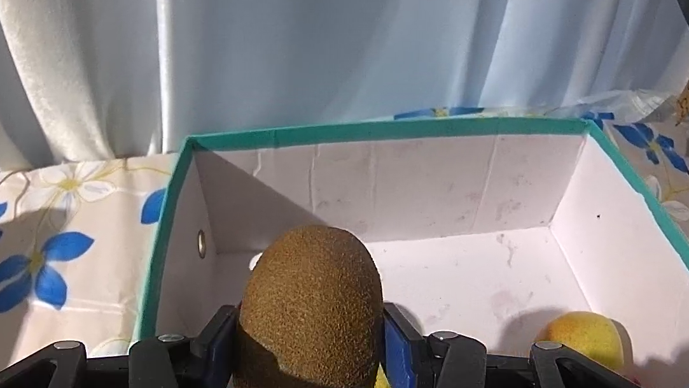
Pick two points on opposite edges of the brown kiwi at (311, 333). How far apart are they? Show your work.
True span ≈ 4.0 cm
Edges: (238, 330), (381, 337)
Span in pixels = √((381 − 238)² + (337 − 330)²) = 143 px
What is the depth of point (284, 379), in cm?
11.7
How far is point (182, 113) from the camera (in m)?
0.429
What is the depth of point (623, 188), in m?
0.266
